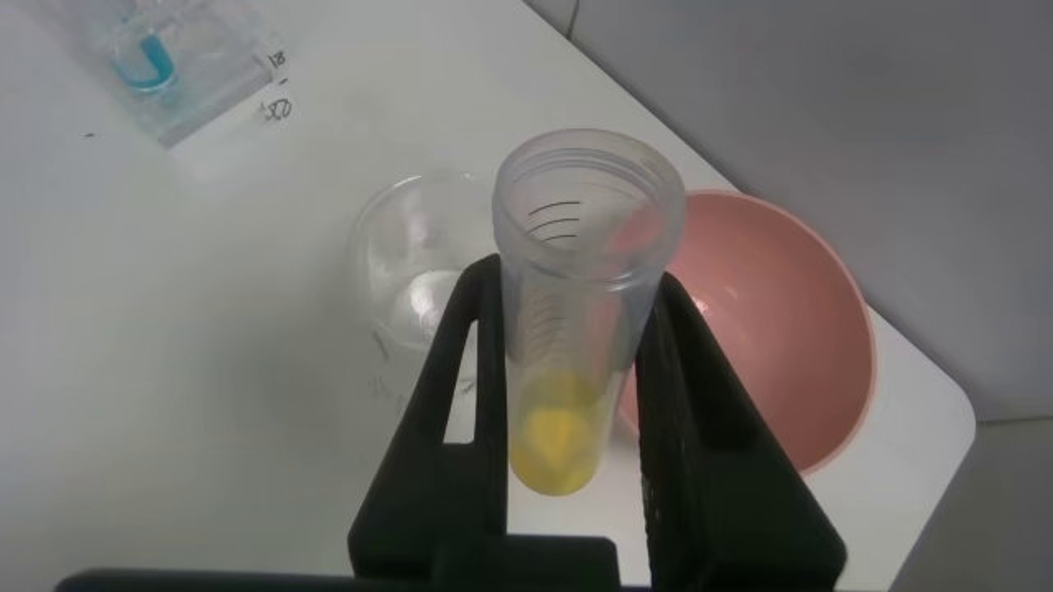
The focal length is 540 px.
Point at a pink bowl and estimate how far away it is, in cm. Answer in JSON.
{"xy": [765, 278], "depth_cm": 31.1}
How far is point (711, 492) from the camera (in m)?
0.073
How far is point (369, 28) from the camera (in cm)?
37.4
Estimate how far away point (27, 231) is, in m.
0.296
